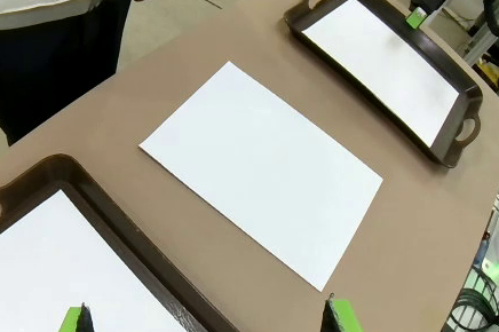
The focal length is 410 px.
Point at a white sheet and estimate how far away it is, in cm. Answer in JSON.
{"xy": [359, 41], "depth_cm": 70.3}
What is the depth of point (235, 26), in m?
0.657
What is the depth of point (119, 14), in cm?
71.0
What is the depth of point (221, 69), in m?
0.611
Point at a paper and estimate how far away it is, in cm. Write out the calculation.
Position in the image: (268, 170)
Opposite edges: (185, 103), (352, 236)
Apparent size = √((352 − 185)² + (236 − 103)²) = 213 px
True size ≈ 29.5 cm
Distance = focal length × true size ÷ apparent size = 410 × 29.5 ÷ 213 = 56.8 cm
